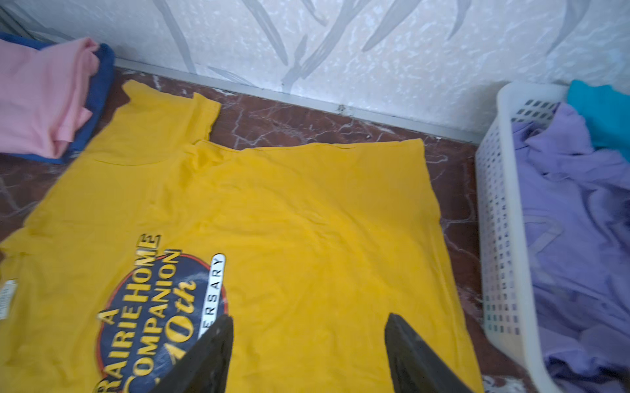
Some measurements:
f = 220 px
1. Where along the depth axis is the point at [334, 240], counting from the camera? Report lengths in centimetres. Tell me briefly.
From the lens, the point at [334, 240] is about 32.7 centimetres away.
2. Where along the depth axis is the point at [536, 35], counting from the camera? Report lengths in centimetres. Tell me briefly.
From the lens, the point at [536, 35] is about 28.1 centimetres away.
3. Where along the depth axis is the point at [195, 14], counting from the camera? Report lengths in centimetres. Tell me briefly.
From the lens, the point at [195, 14] is about 36.5 centimetres away.
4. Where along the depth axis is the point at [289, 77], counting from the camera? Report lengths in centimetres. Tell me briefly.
From the lens, the point at [289, 77] is about 42.2 centimetres away.
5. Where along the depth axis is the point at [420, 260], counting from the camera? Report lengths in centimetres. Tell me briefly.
From the lens, the point at [420, 260] is about 31.8 centimetres away.
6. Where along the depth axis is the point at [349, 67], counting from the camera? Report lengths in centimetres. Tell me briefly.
From the lens, the point at [349, 67] is about 37.7 centimetres away.
